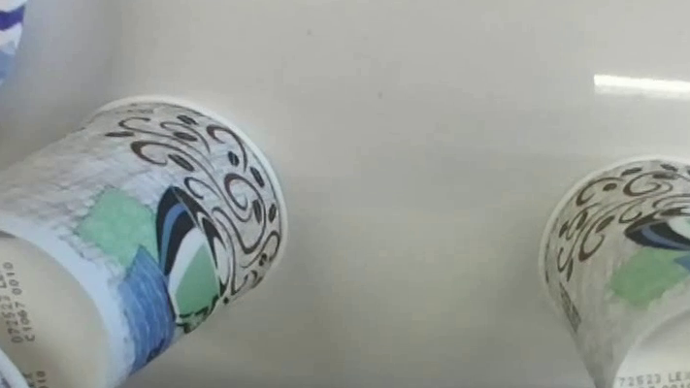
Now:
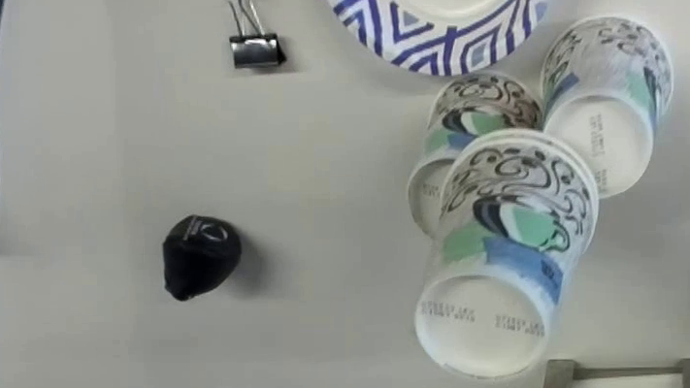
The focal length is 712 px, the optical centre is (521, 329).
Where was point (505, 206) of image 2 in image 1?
out of view
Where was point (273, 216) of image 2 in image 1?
out of view
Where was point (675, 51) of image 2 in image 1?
[289, 174]
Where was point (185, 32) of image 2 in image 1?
out of view
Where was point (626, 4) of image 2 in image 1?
[198, 86]
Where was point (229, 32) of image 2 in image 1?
out of view
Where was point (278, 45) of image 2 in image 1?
out of view
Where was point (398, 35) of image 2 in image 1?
out of view
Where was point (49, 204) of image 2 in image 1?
out of view
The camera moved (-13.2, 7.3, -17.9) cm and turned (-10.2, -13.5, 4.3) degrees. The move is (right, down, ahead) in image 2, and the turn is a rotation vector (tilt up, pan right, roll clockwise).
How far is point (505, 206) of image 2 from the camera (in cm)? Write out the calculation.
Match in image 1: out of view, so can't triangulate
Estimated depth ≈ 33.2 cm
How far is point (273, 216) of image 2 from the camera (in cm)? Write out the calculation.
Match in image 1: out of view, so can't triangulate
Estimated depth ≈ 57.8 cm
